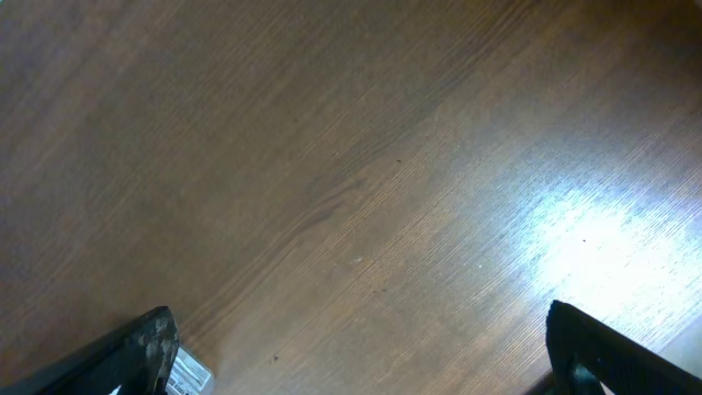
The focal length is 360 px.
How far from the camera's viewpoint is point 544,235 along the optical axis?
39.4 centimetres

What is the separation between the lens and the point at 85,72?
15.51 inches

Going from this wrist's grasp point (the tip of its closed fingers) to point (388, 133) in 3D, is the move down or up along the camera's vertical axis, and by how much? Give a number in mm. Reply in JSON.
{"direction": "up", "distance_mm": 104}

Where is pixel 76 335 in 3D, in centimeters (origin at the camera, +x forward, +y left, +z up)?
(42.0, 32.4, -16.6)

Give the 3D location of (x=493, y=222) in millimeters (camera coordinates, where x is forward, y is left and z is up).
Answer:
(395, -162, -29)

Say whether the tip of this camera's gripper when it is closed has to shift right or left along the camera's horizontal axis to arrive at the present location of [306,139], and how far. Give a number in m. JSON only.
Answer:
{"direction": "left", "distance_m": 0.045}

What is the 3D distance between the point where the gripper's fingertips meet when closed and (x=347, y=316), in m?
0.33

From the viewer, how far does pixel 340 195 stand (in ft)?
1.30

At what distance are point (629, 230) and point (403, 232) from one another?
250 mm

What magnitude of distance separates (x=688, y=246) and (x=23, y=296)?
76.4 cm

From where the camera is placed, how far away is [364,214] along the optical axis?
398 mm

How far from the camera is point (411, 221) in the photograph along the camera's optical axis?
39.7 centimetres

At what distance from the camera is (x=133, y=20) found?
0.39 m

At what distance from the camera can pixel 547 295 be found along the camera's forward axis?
400mm

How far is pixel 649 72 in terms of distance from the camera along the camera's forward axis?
1.233 feet

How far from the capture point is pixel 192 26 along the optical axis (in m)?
0.39

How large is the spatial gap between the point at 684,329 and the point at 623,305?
2.89 inches

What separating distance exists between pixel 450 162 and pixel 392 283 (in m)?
0.15

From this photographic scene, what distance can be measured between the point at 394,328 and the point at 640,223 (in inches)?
11.69

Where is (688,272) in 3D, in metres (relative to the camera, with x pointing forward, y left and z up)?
(0.393, -0.379, -0.085)

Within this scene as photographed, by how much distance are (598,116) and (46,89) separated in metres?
0.61

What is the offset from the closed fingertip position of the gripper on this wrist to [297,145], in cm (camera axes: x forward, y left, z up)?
(29.9, 5.5, 9.1)
